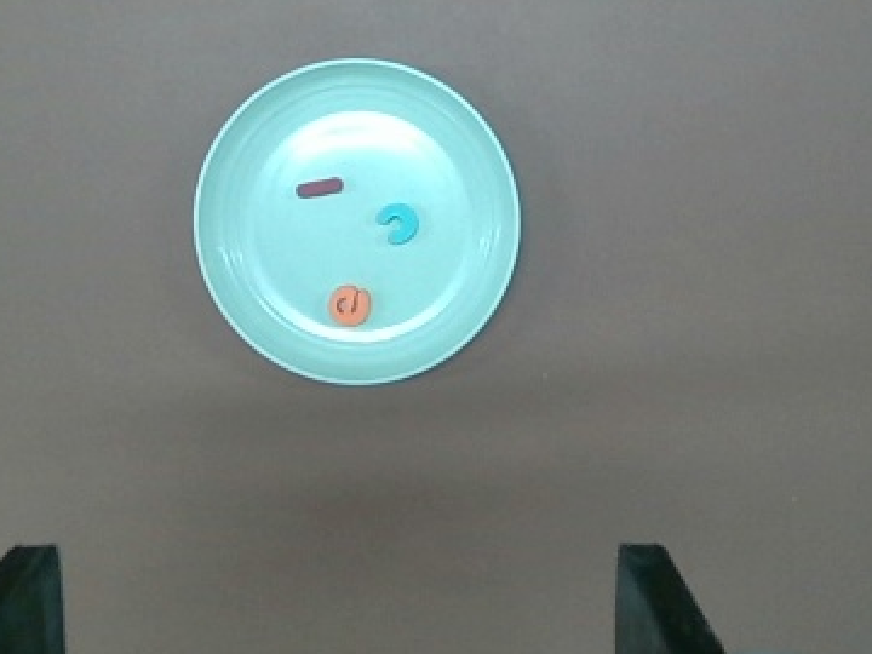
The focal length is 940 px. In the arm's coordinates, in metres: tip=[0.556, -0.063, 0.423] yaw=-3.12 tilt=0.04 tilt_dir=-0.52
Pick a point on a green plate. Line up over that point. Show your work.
Green plate: pixel (238, 284)
Going straight down, the gripper lands at: (407, 260)
Gap right in the picture ~ -0.104 m
Gap up in the picture ~ -0.012 m
Picture right, in the arm's axes = (cos(yaw), sin(yaw)) = (cos(-3.12), sin(-3.12)) = (-1.000, -0.022)
Picture up, in the arm's axes = (-sin(yaw), cos(yaw)) = (0.022, -1.000)
Move = gap right * picture right + gap up * picture up = -0.104 * (-1.000, -0.022) + (-0.012) * (0.022, -1.000) = (0.104, 0.014) m
Goal = tip + move = (0.556, -0.063) + (0.104, 0.014) = (0.660, -0.049) m
Distance to move = sqrt(0.104**2 + 0.014**2) = 0.105 m
Lined up already (within 0.02 m)? 0.105 >= 0.02, so no
